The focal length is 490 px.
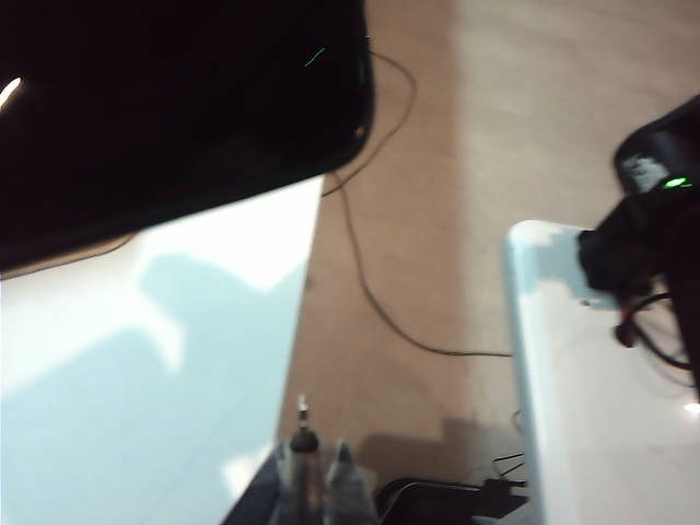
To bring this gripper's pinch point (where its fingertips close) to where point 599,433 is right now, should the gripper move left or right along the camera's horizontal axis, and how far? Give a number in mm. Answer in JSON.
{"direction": "right", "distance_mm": 172}

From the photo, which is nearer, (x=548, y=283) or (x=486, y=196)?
(x=548, y=283)

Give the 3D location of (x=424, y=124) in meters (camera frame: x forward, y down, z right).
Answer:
(1.694, -0.476, 0.223)

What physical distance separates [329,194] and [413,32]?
97.1 cm

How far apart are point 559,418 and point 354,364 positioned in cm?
83.0

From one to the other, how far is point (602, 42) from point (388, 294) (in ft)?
5.887

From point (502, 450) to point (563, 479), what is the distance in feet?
2.805

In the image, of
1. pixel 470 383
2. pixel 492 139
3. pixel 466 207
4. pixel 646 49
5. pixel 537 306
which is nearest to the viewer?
pixel 537 306

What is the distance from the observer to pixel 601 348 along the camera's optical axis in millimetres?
378

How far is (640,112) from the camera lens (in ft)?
6.607

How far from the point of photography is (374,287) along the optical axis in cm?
127.9

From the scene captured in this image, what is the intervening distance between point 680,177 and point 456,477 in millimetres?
892

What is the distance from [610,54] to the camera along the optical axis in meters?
2.222

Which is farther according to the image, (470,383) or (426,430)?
(470,383)

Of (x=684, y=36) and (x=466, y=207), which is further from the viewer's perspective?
(x=684, y=36)

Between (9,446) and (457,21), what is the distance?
88.16 inches

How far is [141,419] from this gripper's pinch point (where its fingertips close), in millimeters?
228

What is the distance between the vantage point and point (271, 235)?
1.234ft

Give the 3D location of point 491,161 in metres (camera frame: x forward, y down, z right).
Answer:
(1.655, -0.341, 0.440)

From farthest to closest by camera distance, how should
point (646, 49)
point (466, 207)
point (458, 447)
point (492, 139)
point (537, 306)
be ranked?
point (646, 49)
point (492, 139)
point (466, 207)
point (458, 447)
point (537, 306)

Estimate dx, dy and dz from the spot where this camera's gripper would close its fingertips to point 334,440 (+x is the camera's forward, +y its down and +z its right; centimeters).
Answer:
(94.6, 33.1, -4.4)

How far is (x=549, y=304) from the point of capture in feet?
1.287

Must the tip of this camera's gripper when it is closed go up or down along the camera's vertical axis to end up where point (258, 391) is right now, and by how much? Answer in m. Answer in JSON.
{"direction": "down", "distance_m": 0.041}

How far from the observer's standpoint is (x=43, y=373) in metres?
0.288

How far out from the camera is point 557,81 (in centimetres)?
201.0

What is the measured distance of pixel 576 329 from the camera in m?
0.383

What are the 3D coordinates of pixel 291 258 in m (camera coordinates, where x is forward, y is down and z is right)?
(0.368, -0.004, -0.050)
